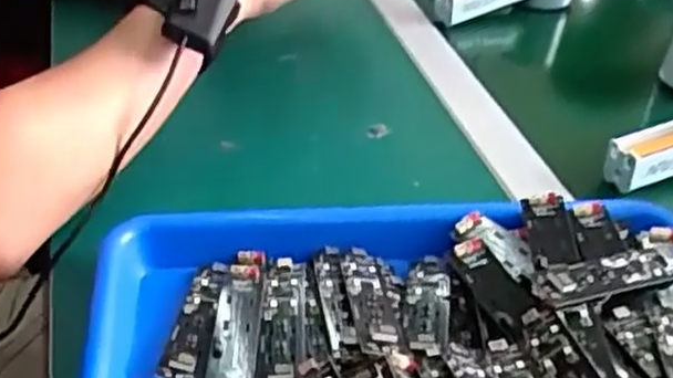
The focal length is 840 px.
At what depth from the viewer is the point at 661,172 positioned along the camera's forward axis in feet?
1.927

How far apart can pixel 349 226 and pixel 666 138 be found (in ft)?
0.782

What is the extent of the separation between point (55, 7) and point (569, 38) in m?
0.639

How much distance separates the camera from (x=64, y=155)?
48.3 centimetres

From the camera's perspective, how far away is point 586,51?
107.9 centimetres

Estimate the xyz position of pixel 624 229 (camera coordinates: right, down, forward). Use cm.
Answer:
(16.4, 2.4, 49.9)

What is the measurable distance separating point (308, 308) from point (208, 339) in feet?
0.188

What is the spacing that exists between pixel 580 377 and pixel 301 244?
0.170 metres

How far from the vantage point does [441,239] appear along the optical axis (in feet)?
1.626

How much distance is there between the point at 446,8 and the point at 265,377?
48.9 centimetres

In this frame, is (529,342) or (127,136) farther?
(127,136)

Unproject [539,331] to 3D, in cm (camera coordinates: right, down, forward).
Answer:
(9.9, 7.1, 42.4)

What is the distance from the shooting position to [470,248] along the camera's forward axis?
0.475 metres

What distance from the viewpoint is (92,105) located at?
489mm

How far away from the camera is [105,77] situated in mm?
496

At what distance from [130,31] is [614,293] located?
0.319 meters

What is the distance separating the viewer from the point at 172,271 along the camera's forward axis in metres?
0.477

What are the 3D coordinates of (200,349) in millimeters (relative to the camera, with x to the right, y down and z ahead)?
(-71, 84, 424)

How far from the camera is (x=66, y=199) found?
490mm
